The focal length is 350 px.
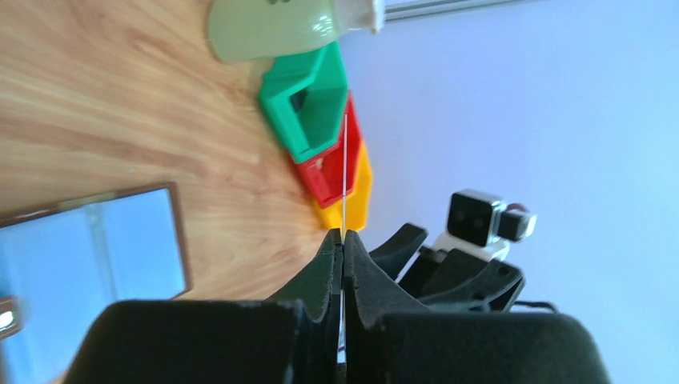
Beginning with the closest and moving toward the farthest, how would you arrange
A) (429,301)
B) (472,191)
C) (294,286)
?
(294,286) < (429,301) < (472,191)

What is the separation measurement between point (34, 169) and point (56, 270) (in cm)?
6.3

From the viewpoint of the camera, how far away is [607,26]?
2.338 ft

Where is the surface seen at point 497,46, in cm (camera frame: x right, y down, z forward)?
(34.2, -33.6, 77.4)

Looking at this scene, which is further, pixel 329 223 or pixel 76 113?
pixel 329 223

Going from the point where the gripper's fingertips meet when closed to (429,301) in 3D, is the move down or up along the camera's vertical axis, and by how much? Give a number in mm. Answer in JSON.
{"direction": "down", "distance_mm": 47}

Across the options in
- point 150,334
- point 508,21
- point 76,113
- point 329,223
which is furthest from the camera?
point 508,21

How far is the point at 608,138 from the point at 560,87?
0.143 metres

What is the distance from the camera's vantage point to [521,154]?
2.422 ft

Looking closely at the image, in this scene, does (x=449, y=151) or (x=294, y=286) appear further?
(x=449, y=151)

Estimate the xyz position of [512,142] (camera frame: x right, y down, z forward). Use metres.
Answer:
(0.362, -0.116, 0.745)

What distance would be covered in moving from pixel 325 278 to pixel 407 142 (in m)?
0.747

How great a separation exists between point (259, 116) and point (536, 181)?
1.910 feet

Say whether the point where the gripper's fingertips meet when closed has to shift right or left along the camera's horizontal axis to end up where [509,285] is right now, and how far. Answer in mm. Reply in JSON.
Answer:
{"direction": "right", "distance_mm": 110}

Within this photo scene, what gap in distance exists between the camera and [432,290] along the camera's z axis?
0.261 m

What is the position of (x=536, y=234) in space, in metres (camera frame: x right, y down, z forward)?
(0.397, 0.082, 0.717)

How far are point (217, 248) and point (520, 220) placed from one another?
0.299 m

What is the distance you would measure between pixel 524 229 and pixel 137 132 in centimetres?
32.5

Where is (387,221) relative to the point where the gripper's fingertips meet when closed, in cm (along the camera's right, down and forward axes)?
(9.7, 4.2, 65.4)

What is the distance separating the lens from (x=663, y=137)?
0.667m

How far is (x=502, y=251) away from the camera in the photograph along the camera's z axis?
28.7 cm

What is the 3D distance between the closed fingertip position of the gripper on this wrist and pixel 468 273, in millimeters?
151

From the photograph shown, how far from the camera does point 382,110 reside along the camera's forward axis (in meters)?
0.834

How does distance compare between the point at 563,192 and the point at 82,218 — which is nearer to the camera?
the point at 82,218

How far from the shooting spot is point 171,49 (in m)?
0.317

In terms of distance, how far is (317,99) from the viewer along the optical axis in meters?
0.601

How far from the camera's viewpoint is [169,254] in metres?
0.297
